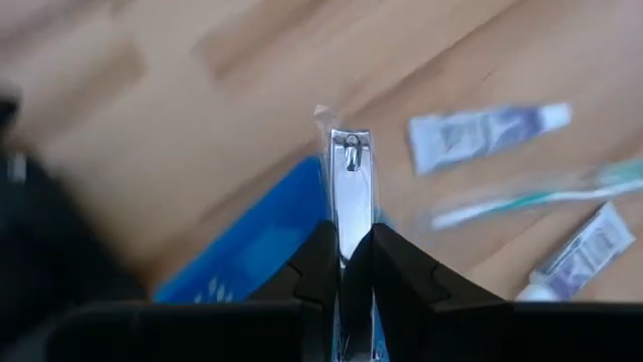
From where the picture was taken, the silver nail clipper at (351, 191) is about 10.9 centimeters away.
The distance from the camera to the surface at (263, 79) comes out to 20.7 centimeters.
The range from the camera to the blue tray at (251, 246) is 21.3 centimeters.
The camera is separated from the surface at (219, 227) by 21.3 centimeters.
